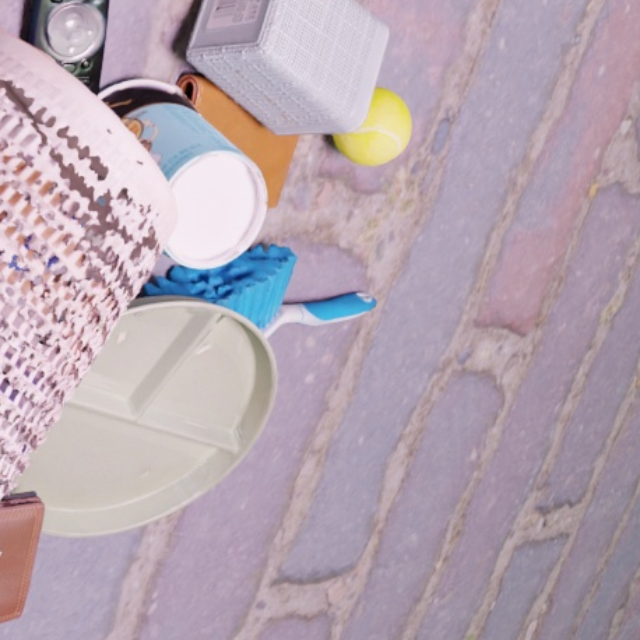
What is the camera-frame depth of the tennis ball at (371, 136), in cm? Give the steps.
Edges: (404, 101), (350, 161)
Real span across the line of sight ≈ 6.6 cm
Span in the image = √((404 - 350)² + (161 - 101)²) = 81 px
Focal length ≈ 1280 px
Depth = focal length × real span / span in the image = 1280 × 6.6 / 81 = 104.3 cm
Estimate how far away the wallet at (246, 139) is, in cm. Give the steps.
Edges: (181, 74), (278, 203)
Real span across the line of sight ≈ 12.1 cm
Span in the image = √((278 - 181)² + (203 - 74)²) = 161 px
Depth = focal length × real span / span in the image = 1280 × 12.1 / 161 = 96.2 cm
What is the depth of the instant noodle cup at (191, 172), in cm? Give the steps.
Edges: (141, 78), (219, 266)
Real span across the line of sight ≈ 13.4 cm
Span in the image = √((219 - 141)² + (266 - 78)²) = 204 px
Depth = focal length × real span / span in the image = 1280 × 13.4 / 204 = 84.1 cm
